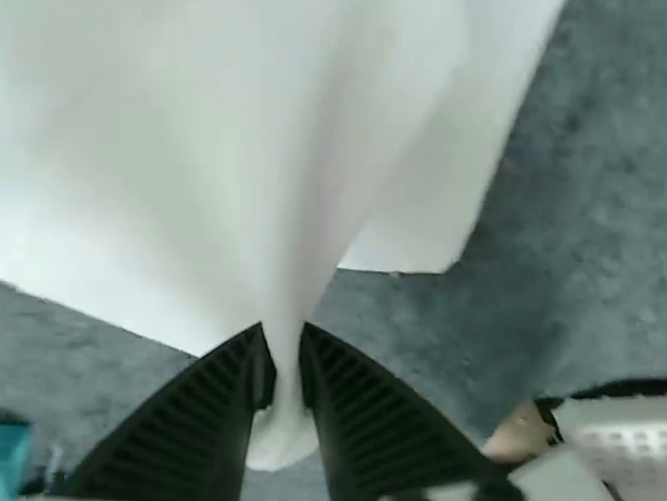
So is pixel (621, 372) further from the camera than 180 mm, would you say? (Y/N)

Y.

So is pixel (445, 99) further from the camera than 90 mm, would you say? (Y/N)

Y.

So is pixel (191, 100) further from the camera than 70 mm, would you say? (Y/N)

Y.

So is the white shirt @ (232, 134) further from the camera than 300 mm, would you say? (Y/N)

N.

So is pixel (237, 77) further from the camera than 91 mm, would you say? (Y/N)

Y.

